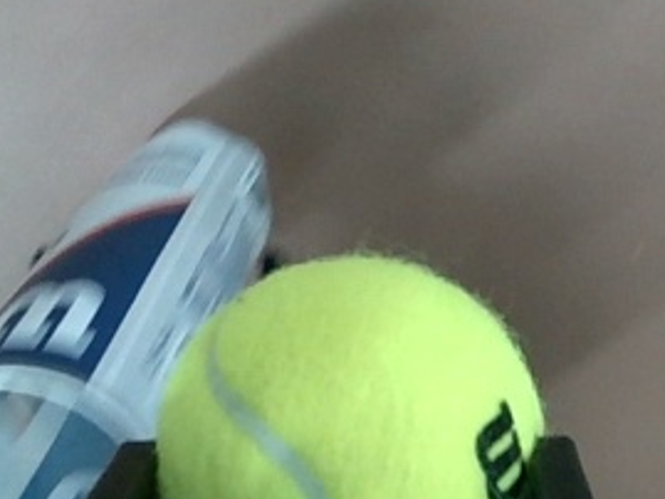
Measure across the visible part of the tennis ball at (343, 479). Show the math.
Real size ≈ 5.3 cm
Endpoints: (159, 461), (526, 497)
Apparent size = √((526 - 159)² + (497 - 461)²) = 369 px
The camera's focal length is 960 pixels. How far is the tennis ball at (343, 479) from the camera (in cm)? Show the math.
Depth = focal length · real size / apparent size = 960 · 5.3 / 369 = 13.8 cm
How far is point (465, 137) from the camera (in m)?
0.440
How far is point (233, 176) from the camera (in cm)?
39.6
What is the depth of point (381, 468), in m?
0.127
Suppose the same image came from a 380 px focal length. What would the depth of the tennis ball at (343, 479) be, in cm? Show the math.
Depth = focal length · real size / apparent size = 380 · 5.3 / 369 = 5.5 cm
